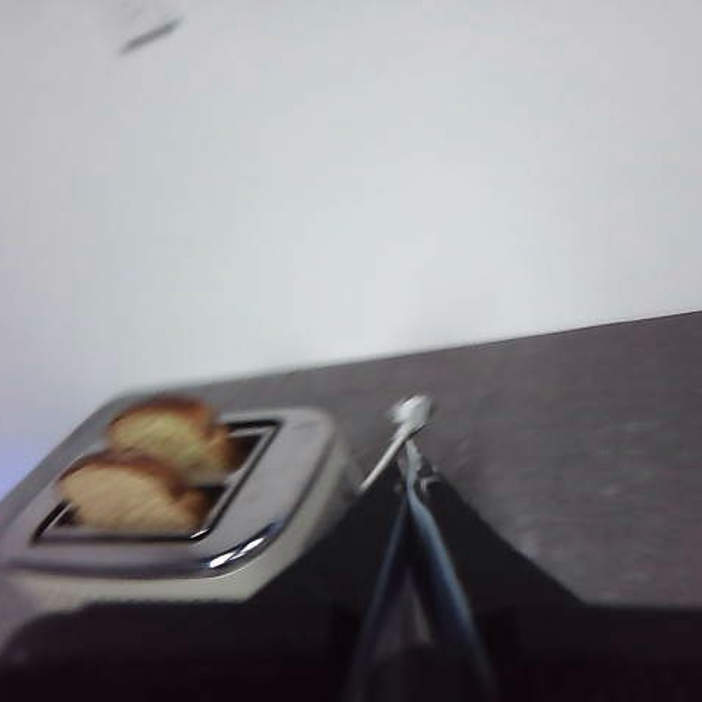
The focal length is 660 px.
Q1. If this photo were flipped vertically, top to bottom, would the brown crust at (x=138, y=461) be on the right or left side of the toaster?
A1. left

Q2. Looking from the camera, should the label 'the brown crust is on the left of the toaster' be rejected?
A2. no

